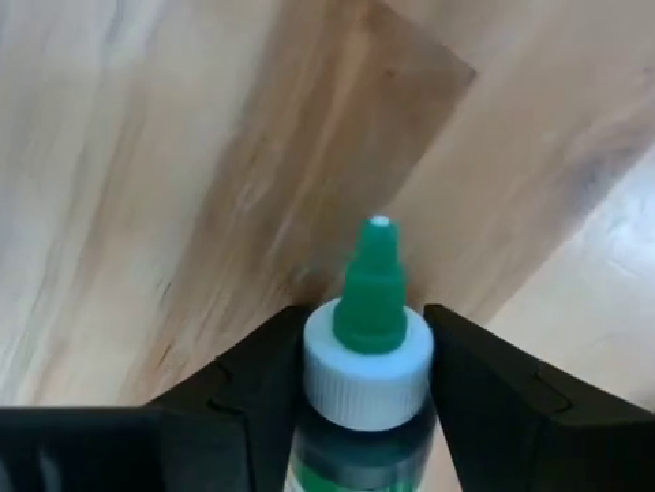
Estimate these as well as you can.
From the fingertips, the distance to the white cap seen at (x=367, y=388) comes to three centimetres.
The z-distance from the camera to the green cap seen at (x=370, y=312) is eight centimetres.
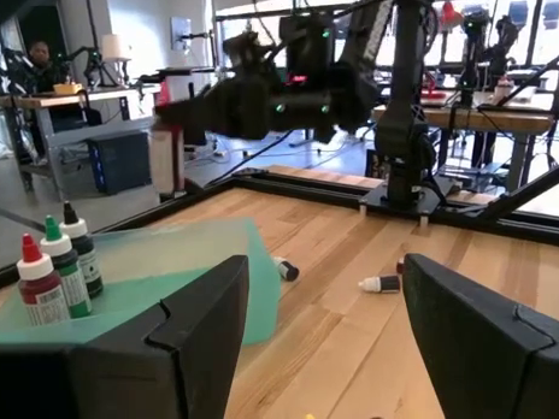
From the fingertips, the distance to the small dark bottle seen at (x=75, y=225) comes to forty-two centimetres.
The z-distance from the camera to the red-labelled bottle seen at (x=40, y=285) is thirty-six centimetres.
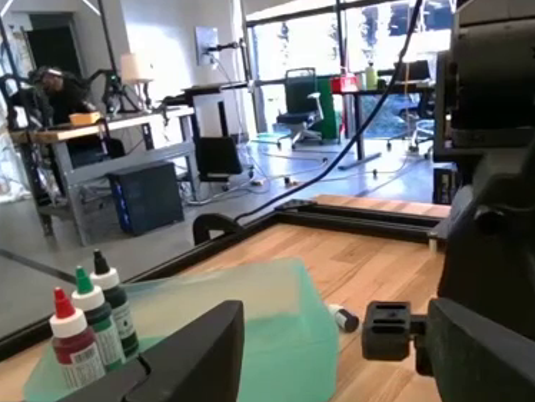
From the fingertips, the distance to the red cap comes to thirty-five centimetres.
The z-distance from the camera to the red-capped bottle is thirty-nine centimetres.
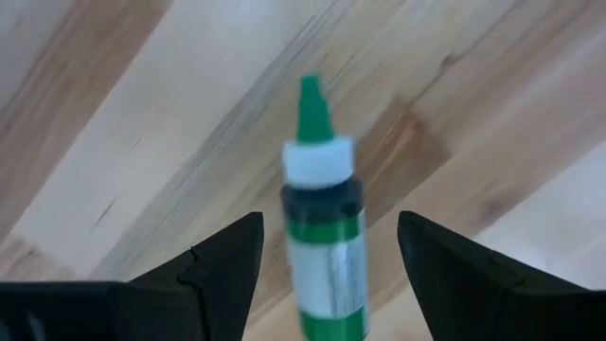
The z-distance from the camera to the green-capped bottle is twelve centimetres.
